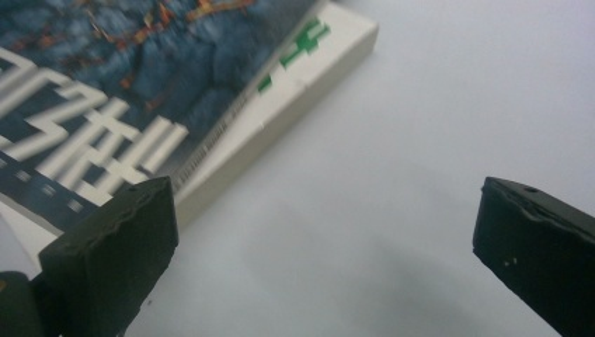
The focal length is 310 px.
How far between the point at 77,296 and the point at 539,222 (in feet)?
0.30

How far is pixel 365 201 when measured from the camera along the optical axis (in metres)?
0.13

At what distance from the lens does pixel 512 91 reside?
0.539 ft

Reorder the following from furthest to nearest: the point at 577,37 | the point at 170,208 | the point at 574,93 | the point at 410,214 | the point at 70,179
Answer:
the point at 577,37 → the point at 574,93 → the point at 410,214 → the point at 70,179 → the point at 170,208

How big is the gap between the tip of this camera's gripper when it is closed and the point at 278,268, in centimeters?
3.5

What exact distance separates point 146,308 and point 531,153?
0.18 meters

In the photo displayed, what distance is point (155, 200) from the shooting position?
0.07m

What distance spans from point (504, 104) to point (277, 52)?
12.2 cm

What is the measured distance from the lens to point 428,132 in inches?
5.95

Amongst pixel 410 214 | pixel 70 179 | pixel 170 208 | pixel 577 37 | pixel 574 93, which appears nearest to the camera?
pixel 170 208

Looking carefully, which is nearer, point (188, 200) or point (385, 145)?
point (188, 200)

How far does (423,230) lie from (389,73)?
0.09 meters

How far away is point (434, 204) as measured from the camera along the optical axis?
0.434ft

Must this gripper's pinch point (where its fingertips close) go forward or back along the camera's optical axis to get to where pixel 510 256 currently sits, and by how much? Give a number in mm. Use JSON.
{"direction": "back", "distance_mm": 40}

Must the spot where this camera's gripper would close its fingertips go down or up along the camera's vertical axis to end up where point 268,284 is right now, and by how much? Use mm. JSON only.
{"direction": "down", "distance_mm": 36}

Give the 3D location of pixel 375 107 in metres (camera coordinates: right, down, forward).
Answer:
(0.041, -0.032, 0.159)

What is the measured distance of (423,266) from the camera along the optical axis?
119 millimetres

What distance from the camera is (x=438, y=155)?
0.14 meters

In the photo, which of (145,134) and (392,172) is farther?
(392,172)

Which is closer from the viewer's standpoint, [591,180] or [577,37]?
[591,180]

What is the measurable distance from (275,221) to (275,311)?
35mm

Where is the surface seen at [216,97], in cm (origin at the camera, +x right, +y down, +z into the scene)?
(-3.3, -3.0, 12.8)

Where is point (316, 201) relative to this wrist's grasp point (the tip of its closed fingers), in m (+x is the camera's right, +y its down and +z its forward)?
(0.000, 0.006, 0.020)

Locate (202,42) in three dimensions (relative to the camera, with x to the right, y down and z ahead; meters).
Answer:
(-0.045, -0.061, 0.146)

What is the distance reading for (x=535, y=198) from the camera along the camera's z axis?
0.07 metres

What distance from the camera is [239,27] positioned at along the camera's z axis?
0.499ft

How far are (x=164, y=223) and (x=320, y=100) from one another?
0.350 ft
